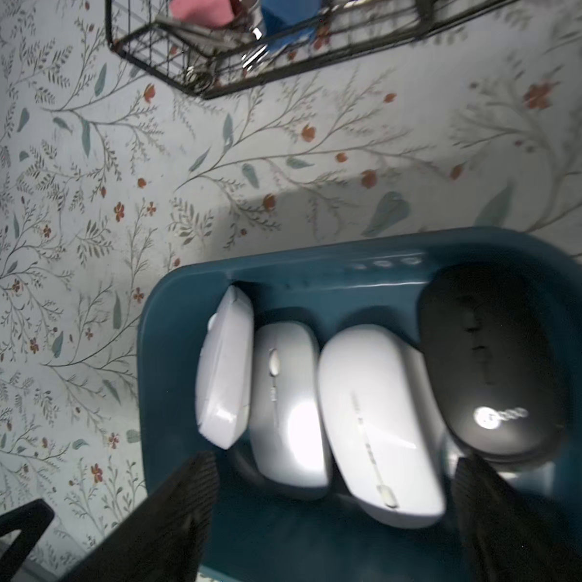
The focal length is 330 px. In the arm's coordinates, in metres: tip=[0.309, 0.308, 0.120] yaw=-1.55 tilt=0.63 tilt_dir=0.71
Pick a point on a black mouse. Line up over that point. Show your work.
Black mouse: pixel (490, 368)
Where the gripper would land: (409, 388)
Gap right in the image ≈ 0.040 m
Gap up in the image ≈ 0.013 m
Image right, in the arm's axes = (cos(yaw), sin(yaw)) = (cos(-1.55), sin(-1.55)) = (0.021, -1.000)
Image up, in the arm's axes = (-sin(yaw), cos(yaw)) = (1.000, 0.021)
Move = gap right × image right + gap up × image up = 0.040 × (0.021, -1.000) + 0.013 × (1.000, 0.021) = (0.014, -0.040) m
New position = tip + move = (0.309, 0.308) + (0.014, -0.040) = (0.323, 0.268) m
Length of the move = √(0.014² + (-0.040)²) = 0.042 m
Lined up before moving (within 0.02 m)? 0.042 ≥ 0.02, so no
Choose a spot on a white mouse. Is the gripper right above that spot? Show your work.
White mouse: pixel (377, 424)
Where the gripper would land: (409, 388)
Gap right in the image ≈ -0.015 m
Gap up in the image ≈ -0.019 m
Image right, in the arm's axes = (cos(yaw), sin(yaw)) = (cos(-1.55), sin(-1.55)) = (0.021, -1.000)
Image up, in the arm's axes = (-sin(yaw), cos(yaw)) = (1.000, 0.021)
Move = gap right × image right + gap up × image up = -0.015 × (0.021, -1.000) + (-0.019) × (1.000, 0.021) = (-0.019, 0.015) m
New position = tip + move = (0.309, 0.308) + (-0.019, 0.015) = (0.290, 0.323) m
Length of the move = √((-0.019)² + 0.015²) = 0.024 m
Lined up (within 0.02 m)? 0.024 ≥ 0.02, so no
